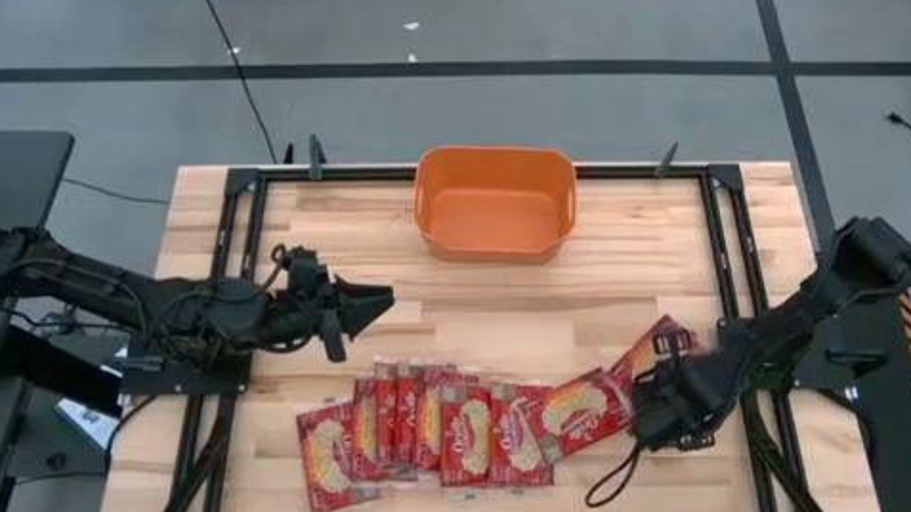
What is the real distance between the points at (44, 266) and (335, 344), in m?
0.354
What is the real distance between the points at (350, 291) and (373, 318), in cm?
5.5
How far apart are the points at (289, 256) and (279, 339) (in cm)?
10.2
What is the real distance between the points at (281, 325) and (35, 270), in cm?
28.5
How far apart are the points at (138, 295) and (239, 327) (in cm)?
15.9
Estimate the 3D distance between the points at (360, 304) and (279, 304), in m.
0.095
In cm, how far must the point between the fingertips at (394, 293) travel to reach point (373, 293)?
3.0
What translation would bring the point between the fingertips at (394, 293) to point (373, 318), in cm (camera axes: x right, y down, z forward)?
-2.3, 3.0, -2.7
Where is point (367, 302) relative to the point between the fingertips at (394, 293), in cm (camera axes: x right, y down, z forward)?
-2.8, 1.0, -3.7
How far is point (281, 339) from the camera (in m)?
0.744
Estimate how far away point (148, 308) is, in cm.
72.1
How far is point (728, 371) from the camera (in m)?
0.735
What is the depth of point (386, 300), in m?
0.772
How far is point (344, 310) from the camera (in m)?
0.729
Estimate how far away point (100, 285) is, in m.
0.717
